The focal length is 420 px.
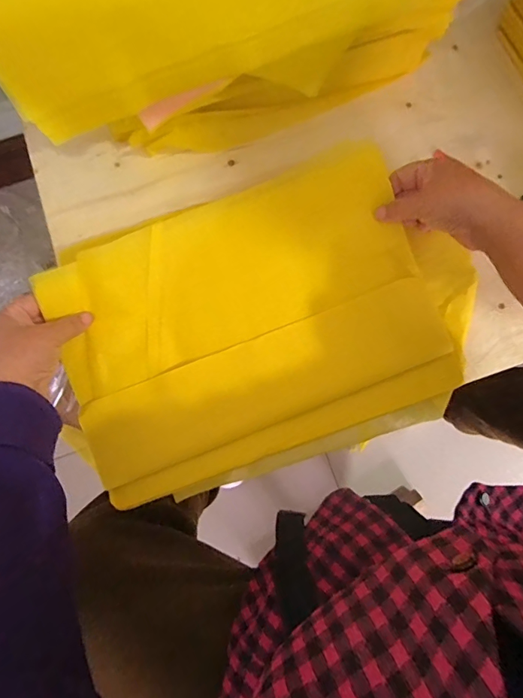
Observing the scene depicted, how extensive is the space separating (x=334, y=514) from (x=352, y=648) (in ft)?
0.588

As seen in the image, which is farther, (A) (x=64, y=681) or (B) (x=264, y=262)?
(B) (x=264, y=262)

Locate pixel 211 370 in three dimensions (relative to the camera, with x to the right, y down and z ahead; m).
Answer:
(-0.050, 0.020, 0.417)

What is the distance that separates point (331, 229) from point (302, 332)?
4.36 inches

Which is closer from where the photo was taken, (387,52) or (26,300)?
(26,300)

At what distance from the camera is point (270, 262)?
0.424 meters

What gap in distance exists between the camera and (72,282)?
387mm

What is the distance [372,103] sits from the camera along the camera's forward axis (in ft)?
1.553

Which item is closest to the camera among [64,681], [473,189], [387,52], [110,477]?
[64,681]

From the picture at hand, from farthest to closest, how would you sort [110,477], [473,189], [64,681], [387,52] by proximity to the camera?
[387,52] > [110,477] > [473,189] > [64,681]

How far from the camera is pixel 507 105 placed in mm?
485

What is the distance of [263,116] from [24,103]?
0.257 meters

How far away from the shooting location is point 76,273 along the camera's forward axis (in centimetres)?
38.6

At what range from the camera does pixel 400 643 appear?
0.225m

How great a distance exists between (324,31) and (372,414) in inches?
13.33

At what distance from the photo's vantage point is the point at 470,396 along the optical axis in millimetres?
663

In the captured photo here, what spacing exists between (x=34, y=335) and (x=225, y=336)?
171mm

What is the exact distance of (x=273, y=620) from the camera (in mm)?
353

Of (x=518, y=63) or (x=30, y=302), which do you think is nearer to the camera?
(x=30, y=302)

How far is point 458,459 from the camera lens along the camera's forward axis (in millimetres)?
755

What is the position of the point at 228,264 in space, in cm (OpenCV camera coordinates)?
(-3.5, -8.7, 42.2)

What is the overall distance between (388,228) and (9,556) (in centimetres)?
41.6

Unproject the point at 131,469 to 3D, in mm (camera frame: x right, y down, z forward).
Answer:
(-124, 114, 406)
